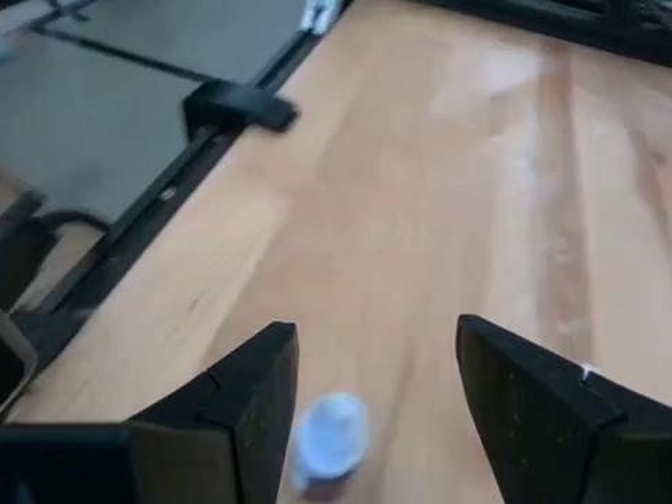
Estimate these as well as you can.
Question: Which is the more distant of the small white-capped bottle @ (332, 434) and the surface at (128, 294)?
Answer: the surface at (128, 294)

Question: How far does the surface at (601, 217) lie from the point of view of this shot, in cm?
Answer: 23.6 cm

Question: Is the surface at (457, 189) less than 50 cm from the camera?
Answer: yes

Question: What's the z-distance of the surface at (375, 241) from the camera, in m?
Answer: 0.204 m

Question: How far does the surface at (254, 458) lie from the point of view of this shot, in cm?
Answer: 6.9 cm

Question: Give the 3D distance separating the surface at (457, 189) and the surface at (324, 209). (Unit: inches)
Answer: 2.9 in

